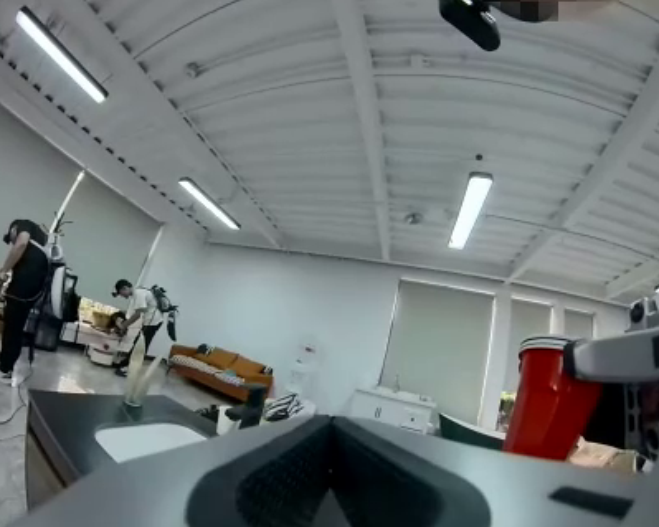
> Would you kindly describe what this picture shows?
A wide-angle view shows a bright room with a red container held up by a gripper on the right, a dark counter with a sink, an orange-brown sofa, and two people wearing headgear on the left.
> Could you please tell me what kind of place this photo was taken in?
It was taken in a large indoor room with a white beamed ceiling and pale walls.
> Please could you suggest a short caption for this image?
Wide-angle robot view of a bright room
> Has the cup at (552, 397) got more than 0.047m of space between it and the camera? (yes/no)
Yes.
